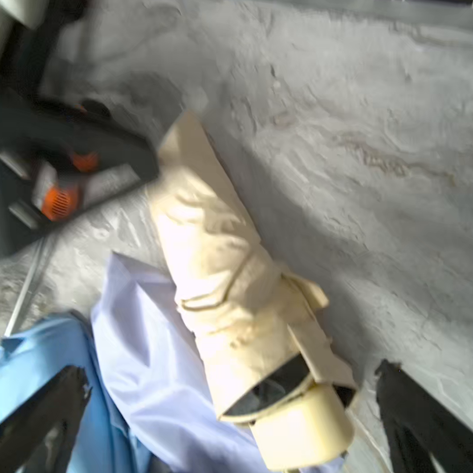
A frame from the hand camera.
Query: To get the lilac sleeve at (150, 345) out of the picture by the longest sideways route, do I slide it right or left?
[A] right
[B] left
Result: A
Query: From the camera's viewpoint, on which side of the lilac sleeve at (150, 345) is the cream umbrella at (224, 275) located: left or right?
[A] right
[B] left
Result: A
